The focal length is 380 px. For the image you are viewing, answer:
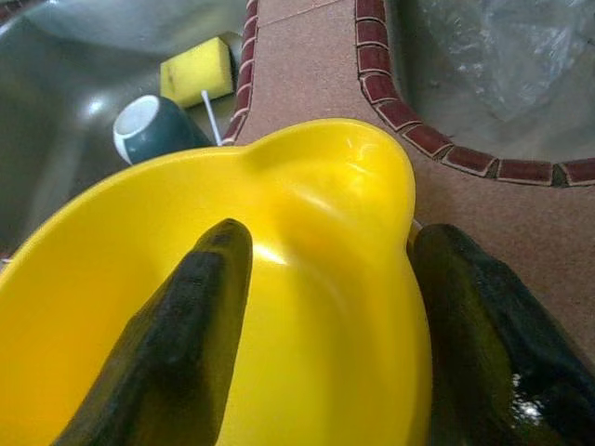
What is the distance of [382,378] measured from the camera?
0.277 feet

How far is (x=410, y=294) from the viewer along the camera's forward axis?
0.081 meters

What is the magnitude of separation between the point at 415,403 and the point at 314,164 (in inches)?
3.01

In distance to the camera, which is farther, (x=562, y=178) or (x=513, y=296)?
(x=562, y=178)

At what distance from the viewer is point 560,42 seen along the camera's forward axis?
291 mm

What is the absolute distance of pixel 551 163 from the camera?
0.464 ft

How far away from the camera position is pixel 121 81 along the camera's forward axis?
1.682 feet

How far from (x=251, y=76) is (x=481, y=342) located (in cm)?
19.8

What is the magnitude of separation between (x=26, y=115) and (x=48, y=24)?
12.0 centimetres

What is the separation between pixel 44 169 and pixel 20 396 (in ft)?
1.577

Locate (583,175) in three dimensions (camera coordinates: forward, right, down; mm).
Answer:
(132, 102, -15)

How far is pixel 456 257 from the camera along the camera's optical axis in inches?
3.11

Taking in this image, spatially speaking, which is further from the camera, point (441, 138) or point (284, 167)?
point (441, 138)

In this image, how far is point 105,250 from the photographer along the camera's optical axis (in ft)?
0.414

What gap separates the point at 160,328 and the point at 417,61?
35.8 centimetres

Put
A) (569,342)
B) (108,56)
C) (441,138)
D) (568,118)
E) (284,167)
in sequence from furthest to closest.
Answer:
(108,56) > (568,118) > (441,138) > (284,167) > (569,342)

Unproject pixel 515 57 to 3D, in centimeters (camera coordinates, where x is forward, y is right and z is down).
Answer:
(30.2, 17.8, -13.0)

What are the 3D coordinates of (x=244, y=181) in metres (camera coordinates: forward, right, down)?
(0.129, -0.017, -0.012)

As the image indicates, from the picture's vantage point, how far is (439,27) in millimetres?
319

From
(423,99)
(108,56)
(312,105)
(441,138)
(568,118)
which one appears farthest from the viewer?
(108,56)

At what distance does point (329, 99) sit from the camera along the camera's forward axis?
0.628ft

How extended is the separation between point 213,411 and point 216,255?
29 millimetres
